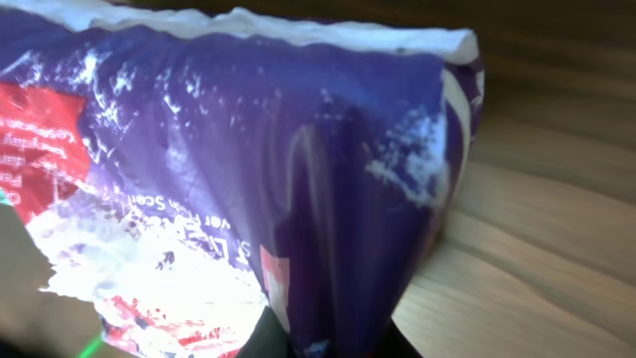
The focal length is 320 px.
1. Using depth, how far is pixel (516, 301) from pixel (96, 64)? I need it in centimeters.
That's roughly 15.4 cm.
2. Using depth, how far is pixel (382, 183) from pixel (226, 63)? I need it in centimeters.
That's roughly 4.7 cm.
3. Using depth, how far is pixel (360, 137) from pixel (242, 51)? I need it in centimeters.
That's roughly 3.8 cm.
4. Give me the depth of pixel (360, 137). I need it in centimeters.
Somewhere near 6.2 cm.
